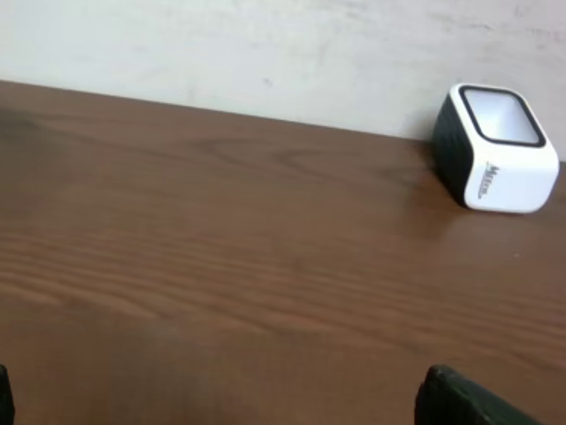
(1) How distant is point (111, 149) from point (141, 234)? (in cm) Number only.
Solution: 13.9
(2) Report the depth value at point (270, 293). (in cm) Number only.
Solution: 34.8
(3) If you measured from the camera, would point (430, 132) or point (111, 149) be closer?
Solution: point (111, 149)
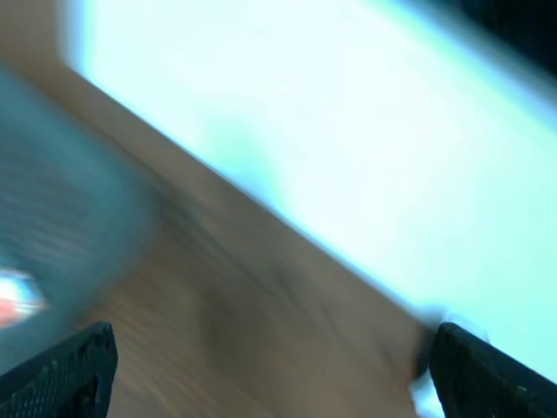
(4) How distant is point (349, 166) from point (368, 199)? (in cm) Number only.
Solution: 5.9
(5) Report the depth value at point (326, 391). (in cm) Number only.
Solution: 52.3
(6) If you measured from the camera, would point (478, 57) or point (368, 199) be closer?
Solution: point (478, 57)
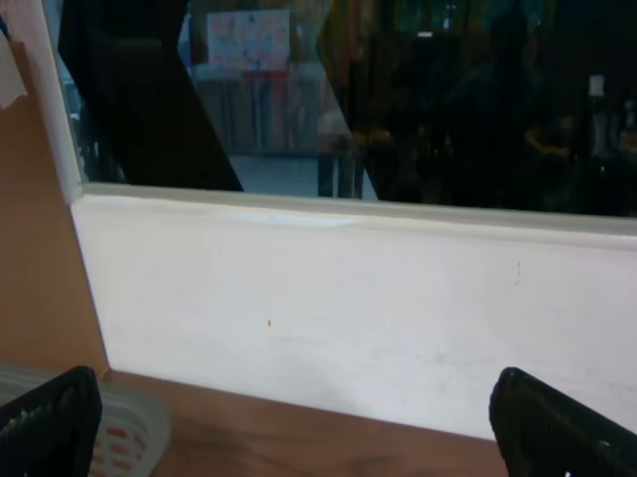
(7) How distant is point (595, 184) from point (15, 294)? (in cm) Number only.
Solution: 81.9
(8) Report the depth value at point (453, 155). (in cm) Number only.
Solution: 58.9
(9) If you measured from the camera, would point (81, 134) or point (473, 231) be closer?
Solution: point (473, 231)
